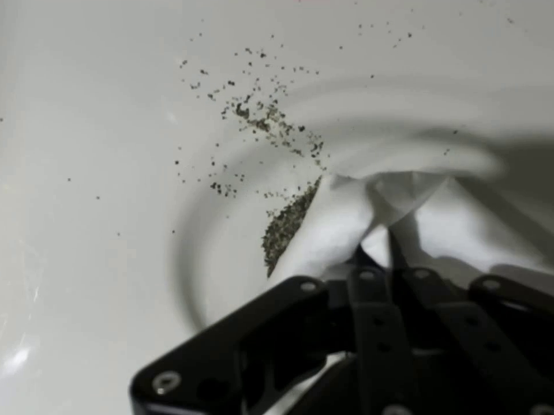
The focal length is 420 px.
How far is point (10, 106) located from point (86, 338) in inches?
3.64

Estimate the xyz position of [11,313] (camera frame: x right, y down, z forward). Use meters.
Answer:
(-0.097, 0.039, 0.160)

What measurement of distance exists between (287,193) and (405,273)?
5.8 centimetres

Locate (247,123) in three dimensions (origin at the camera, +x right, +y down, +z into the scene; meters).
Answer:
(-0.012, -0.034, 0.170)

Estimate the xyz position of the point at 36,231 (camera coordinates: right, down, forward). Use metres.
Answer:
(-0.090, 0.009, 0.163)

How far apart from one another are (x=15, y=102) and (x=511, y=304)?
0.184m

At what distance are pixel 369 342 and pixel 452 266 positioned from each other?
0.226ft

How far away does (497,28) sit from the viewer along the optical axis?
7.06 inches

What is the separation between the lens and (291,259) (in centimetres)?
14.8

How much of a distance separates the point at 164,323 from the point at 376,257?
0.273ft

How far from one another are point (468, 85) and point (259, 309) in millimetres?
133

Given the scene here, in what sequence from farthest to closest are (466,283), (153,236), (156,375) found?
(153,236) > (466,283) > (156,375)

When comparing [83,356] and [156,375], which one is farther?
[83,356]

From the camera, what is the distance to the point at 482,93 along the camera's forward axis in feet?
0.579

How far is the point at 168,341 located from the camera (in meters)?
0.161

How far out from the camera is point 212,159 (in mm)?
168

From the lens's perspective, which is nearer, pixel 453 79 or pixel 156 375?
pixel 156 375

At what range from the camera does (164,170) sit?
0.166 m

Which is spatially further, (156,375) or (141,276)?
(141,276)

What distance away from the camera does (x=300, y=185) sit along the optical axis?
169 mm

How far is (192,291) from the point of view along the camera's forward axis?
0.536 ft

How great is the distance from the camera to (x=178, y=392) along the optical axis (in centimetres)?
8.5

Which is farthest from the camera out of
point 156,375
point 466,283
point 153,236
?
point 153,236
